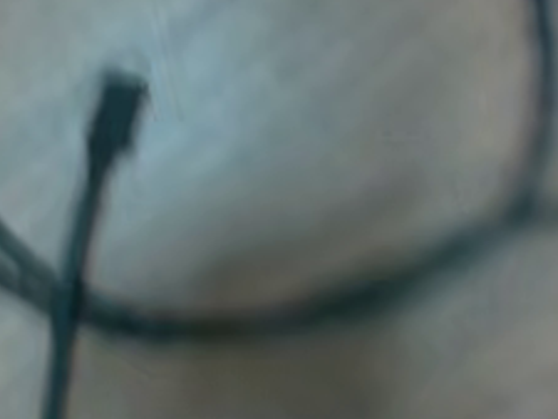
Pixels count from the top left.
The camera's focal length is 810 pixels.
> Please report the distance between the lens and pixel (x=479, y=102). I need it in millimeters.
~224 millimeters
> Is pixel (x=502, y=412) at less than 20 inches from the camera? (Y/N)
Y
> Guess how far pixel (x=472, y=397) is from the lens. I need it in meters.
~0.223 meters
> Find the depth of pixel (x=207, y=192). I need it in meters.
~0.218 meters
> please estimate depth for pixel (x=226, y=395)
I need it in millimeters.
~218 millimeters
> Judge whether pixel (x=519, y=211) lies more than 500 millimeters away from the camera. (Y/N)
N
